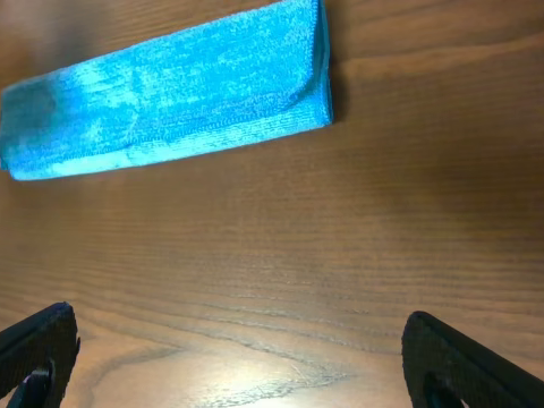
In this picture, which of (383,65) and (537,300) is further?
(383,65)

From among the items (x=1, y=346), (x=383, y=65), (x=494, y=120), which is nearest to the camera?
(x=1, y=346)

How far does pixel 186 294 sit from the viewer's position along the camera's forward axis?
0.254 metres

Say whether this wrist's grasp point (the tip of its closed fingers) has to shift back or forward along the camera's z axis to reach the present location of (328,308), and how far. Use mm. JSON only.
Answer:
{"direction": "forward", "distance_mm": 128}

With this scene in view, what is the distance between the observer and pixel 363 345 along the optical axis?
0.212 meters

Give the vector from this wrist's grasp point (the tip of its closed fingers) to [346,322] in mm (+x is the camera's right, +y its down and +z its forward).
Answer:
(52, 34, 123)

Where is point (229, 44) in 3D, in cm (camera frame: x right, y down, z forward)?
(-3.0, -11.1, 25.4)

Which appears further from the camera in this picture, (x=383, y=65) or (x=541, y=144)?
(x=383, y=65)

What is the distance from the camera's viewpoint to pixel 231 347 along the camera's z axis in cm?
23.5

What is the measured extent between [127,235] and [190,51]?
0.148m

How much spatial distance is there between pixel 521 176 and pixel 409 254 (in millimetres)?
70

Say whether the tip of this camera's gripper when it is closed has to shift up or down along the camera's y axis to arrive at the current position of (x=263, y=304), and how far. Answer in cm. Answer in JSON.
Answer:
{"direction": "down", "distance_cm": 2.9}

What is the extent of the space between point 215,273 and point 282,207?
2.52 inches

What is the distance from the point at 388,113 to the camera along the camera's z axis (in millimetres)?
236

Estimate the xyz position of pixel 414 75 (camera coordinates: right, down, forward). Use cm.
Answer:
(8.8, -8.0, 23.6)

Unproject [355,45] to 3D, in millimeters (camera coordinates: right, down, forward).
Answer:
(56, -107, 253)

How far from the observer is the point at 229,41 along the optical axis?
0.834ft

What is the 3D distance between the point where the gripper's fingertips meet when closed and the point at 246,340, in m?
0.149

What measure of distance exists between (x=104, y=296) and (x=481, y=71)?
0.973 ft

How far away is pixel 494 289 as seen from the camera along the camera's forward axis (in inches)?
7.85

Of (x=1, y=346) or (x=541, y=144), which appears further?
(x=541, y=144)

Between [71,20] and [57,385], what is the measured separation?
0.395 m

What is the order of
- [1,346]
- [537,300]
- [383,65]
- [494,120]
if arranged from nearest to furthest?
[1,346], [537,300], [494,120], [383,65]

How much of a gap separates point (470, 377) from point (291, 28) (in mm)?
220

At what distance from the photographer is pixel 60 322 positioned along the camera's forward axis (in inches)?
3.23

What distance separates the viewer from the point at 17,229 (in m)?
0.322

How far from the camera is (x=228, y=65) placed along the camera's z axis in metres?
0.254
